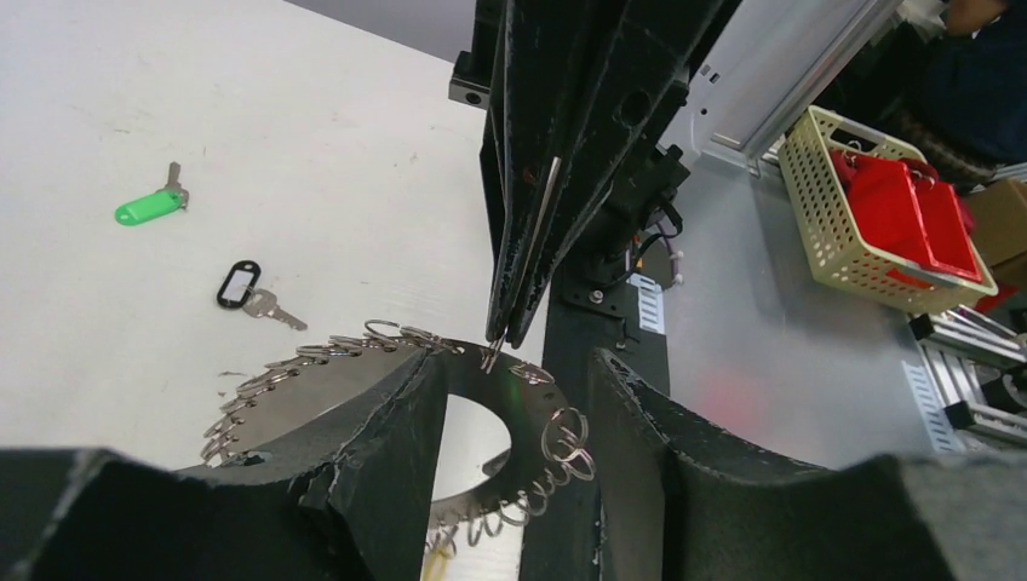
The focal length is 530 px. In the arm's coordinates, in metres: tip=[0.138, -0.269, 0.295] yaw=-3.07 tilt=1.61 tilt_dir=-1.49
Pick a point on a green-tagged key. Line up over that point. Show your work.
Green-tagged key: pixel (168, 200)
Spot straight below the gripper: (509, 374)
Offset right in the image ~ -0.243 m
Offset up in the image ~ 0.247 m
Image right, in the arm's axes = (cos(yaw), sin(yaw)) = (cos(-3.07), sin(-3.07)) = (-0.997, -0.072)
Image up, in the arm's axes = (-sin(yaw), cos(yaw)) = (0.072, -0.997)
Move = offset right * image right + offset up * image up = -0.243 * (-0.997, -0.072) + 0.247 * (0.072, -0.997) = (0.260, -0.229) m
Target = tip + move = (0.138, -0.269) + (0.260, -0.229) = (0.398, -0.498) m
Length of the move = sqrt(0.260**2 + (-0.229)**2) = 0.346 m
Lined up to begin with (within 0.02 m)? 0.346 >= 0.02, so no
